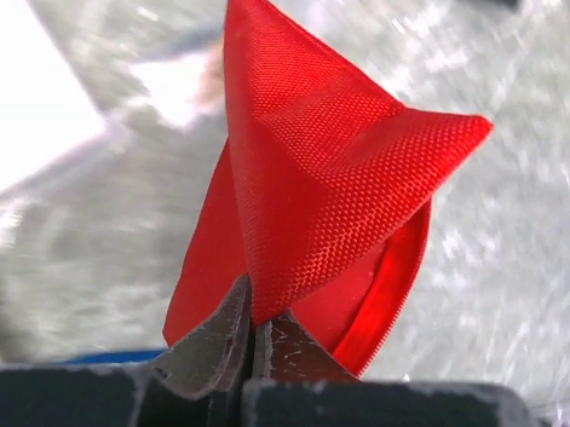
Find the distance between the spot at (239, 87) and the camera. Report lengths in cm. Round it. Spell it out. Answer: fourteen centimetres
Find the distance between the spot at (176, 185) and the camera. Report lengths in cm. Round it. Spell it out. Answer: twenty-eight centimetres
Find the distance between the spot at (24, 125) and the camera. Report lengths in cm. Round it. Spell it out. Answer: twenty-one centimetres
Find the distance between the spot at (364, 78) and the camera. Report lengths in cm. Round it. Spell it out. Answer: thirteen centimetres
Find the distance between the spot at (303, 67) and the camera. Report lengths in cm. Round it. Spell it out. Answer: fourteen centimetres
